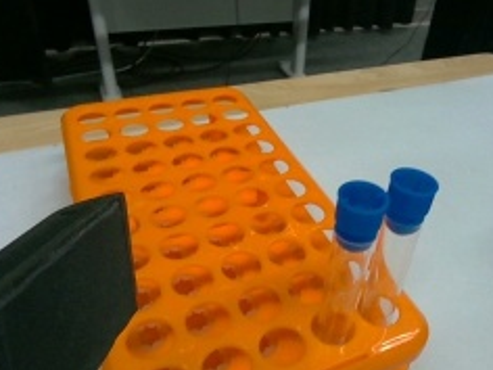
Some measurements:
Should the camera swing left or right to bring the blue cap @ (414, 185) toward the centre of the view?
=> Right
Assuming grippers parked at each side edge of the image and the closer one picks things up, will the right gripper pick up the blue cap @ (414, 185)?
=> Yes
